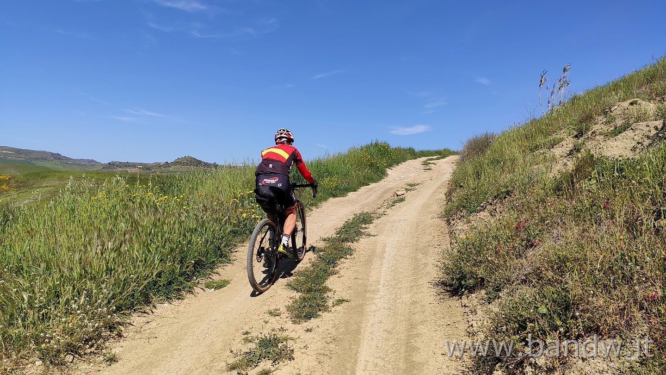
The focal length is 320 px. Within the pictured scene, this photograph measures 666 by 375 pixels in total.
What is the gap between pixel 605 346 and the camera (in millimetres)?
2623

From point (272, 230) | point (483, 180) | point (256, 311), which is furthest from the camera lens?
point (483, 180)

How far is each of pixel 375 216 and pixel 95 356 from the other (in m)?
7.29

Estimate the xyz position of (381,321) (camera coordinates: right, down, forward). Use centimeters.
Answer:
(61, 170, 405)

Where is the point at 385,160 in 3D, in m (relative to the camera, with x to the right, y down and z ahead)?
(3.30, -1.66, 19.92)

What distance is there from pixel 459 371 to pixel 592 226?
239 cm

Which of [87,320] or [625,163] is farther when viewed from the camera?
[625,163]

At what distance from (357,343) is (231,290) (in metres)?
2.64

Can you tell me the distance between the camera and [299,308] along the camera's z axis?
14.5 ft

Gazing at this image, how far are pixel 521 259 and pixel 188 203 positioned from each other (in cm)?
713

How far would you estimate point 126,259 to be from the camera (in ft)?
15.5

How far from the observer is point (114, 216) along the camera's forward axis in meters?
6.02

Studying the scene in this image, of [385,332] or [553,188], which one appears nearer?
[385,332]

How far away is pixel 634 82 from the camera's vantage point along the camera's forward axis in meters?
10.3

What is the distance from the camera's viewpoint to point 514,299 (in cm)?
329

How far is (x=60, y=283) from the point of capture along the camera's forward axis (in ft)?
13.0

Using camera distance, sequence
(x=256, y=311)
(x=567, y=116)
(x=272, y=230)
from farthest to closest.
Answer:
(x=567, y=116), (x=272, y=230), (x=256, y=311)

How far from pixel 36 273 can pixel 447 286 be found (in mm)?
5557

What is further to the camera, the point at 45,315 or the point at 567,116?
the point at 567,116

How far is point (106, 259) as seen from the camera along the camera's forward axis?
4551 mm

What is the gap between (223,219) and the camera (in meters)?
7.66

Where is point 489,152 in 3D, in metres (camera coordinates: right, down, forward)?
(5.17, -1.17, 10.60)

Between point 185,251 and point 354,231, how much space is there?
3979 millimetres
